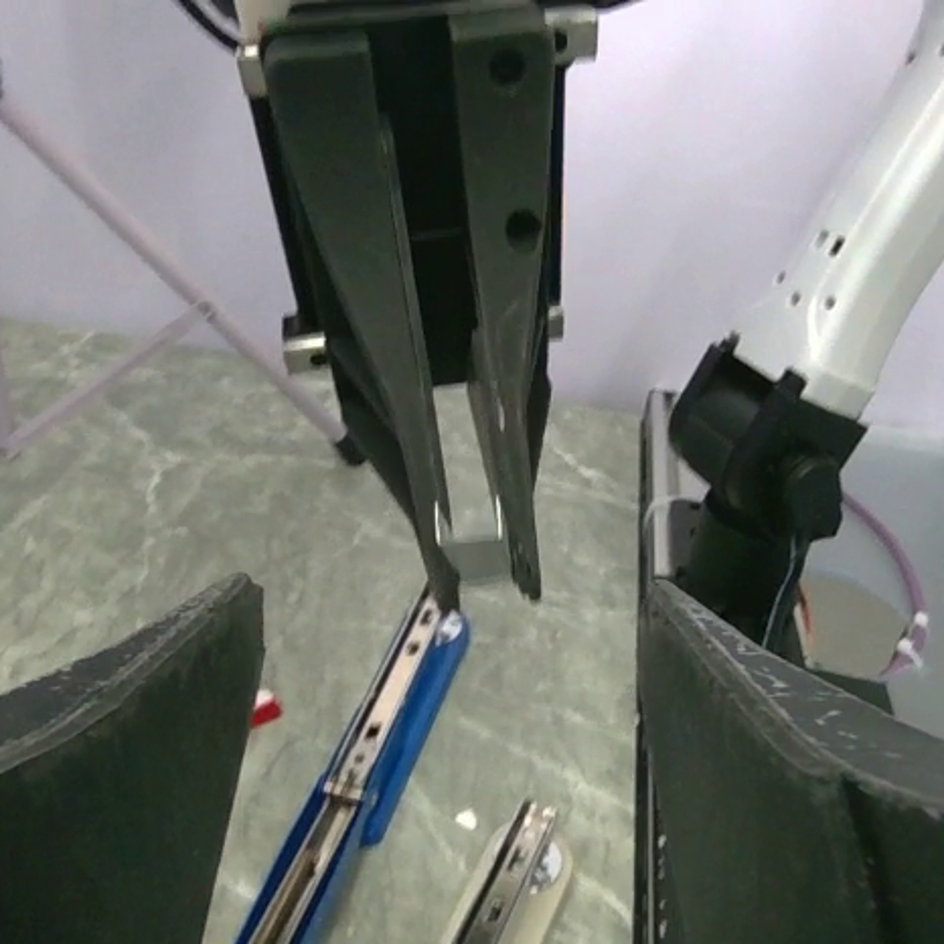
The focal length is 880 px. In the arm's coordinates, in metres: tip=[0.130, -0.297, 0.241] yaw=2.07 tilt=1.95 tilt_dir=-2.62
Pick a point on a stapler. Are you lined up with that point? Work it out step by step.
Stapler: at (361, 778)
Spot straight below the gripper: below the image
Offset right in the image ≈ -0.029 m
Offset up in the image ≈ 0.134 m
Image right, in the arm's axes = (cos(yaw), sin(yaw)) = (cos(2.07), sin(2.07)) = (-0.479, 0.878)
Image up, in the arm's axes = (-sin(yaw), cos(yaw)) = (-0.878, -0.479)
Move = offset right × image right + offset up × image up = -0.029 × (-0.479, 0.878) + 0.134 × (-0.878, -0.479) = (-0.104, -0.090) m
Target = tip + move = (0.130, -0.297) + (-0.104, -0.090) = (0.026, -0.387) m
Distance to move = √((-0.104)² + (-0.090)²) = 0.138 m
Lined up (within 0.02 m)? 0.138 ≥ 0.02, so no
